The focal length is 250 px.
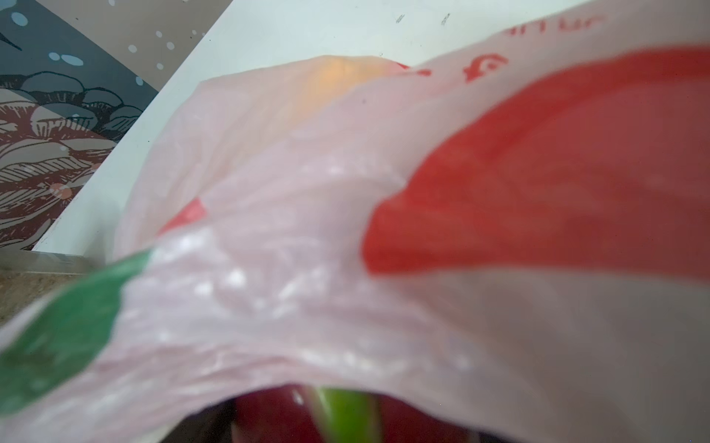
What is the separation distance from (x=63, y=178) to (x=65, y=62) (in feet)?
0.44

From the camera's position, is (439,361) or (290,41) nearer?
(439,361)

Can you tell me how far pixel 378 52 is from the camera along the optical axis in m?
0.22

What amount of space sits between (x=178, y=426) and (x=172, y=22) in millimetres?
430

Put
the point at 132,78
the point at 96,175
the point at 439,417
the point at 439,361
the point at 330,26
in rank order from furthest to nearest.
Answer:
1. the point at 132,78
2. the point at 96,175
3. the point at 330,26
4. the point at 439,361
5. the point at 439,417

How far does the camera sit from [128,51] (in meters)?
0.30

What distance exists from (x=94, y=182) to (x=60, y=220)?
0.05m

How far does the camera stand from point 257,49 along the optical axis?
10.37 inches

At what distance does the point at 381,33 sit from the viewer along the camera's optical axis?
228mm

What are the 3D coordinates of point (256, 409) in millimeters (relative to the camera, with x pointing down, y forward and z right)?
(49, 68, -27)

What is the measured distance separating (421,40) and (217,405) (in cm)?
26.0

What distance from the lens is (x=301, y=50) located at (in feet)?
0.81

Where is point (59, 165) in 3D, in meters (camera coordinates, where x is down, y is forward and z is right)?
(-0.062, 0.312, -0.370)

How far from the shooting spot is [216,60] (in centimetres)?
27.7

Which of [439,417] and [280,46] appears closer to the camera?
[439,417]

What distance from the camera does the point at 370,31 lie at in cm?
23.2

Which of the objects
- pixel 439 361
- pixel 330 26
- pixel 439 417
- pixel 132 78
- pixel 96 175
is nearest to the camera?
pixel 439 417

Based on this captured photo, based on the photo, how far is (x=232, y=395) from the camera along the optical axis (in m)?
0.07

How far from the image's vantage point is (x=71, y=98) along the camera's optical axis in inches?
11.39

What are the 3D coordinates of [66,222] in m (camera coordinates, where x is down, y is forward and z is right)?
(0.005, 0.275, -0.319)

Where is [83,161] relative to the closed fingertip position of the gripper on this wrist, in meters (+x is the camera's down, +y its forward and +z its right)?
(-0.119, 0.232, -0.355)

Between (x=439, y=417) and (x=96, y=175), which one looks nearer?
(x=439, y=417)

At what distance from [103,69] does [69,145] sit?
0.10 meters

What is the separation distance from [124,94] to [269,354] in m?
0.41

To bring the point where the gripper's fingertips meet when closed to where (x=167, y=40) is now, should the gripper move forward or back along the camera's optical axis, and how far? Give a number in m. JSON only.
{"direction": "forward", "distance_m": 0.232}

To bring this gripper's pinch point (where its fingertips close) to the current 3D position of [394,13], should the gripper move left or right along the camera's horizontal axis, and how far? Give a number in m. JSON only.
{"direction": "right", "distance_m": 0.039}

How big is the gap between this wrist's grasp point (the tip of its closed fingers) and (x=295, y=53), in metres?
0.26
